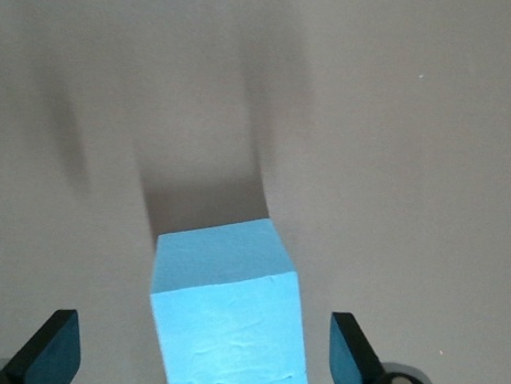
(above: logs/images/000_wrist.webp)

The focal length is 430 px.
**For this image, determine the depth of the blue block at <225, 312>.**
17.6 cm

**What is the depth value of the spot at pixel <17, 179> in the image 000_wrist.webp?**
20.3 cm

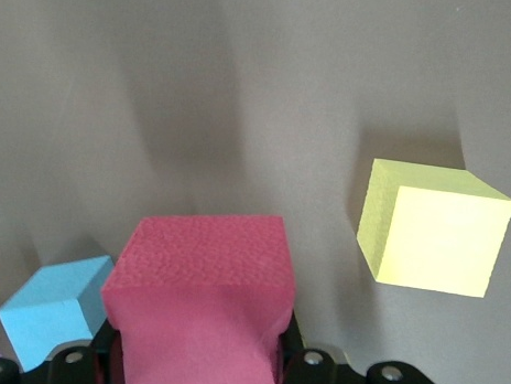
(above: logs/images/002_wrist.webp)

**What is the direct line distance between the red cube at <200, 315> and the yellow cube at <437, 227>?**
16.0 cm

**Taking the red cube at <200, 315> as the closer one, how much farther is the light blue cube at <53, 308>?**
13.9 cm

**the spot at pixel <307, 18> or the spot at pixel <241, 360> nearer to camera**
the spot at pixel <241, 360>

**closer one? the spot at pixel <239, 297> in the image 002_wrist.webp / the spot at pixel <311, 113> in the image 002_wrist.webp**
the spot at pixel <239, 297> in the image 002_wrist.webp

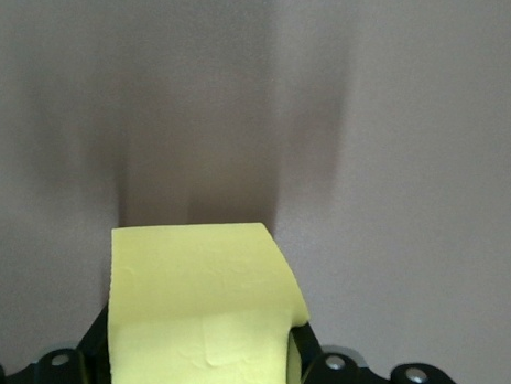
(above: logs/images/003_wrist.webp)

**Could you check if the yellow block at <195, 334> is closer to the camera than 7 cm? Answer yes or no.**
no

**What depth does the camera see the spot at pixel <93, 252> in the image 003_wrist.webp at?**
19.1 cm

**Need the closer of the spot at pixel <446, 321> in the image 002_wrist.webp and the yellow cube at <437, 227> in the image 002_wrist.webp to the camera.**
the yellow cube at <437, 227> in the image 002_wrist.webp

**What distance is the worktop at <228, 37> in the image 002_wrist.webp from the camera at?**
26.8 cm

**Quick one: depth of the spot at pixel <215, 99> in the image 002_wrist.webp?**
28.1 cm

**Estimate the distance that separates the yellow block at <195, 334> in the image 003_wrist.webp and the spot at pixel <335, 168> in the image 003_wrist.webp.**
9.6 cm

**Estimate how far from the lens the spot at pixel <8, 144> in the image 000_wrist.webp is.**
19.7 cm

